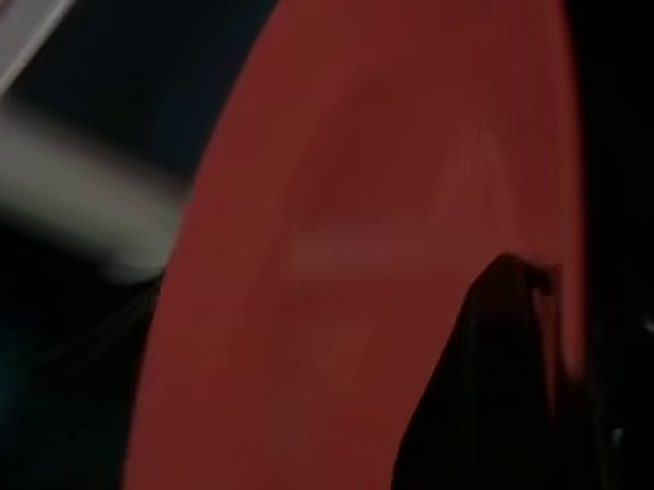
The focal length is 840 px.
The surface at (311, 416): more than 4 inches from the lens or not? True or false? true
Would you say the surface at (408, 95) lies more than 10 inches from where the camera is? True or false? false
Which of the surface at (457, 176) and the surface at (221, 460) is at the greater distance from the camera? the surface at (221, 460)
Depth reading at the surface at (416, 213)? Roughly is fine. ~7 inches
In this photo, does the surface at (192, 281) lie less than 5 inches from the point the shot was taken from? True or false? false
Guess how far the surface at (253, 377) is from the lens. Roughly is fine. ~9 inches
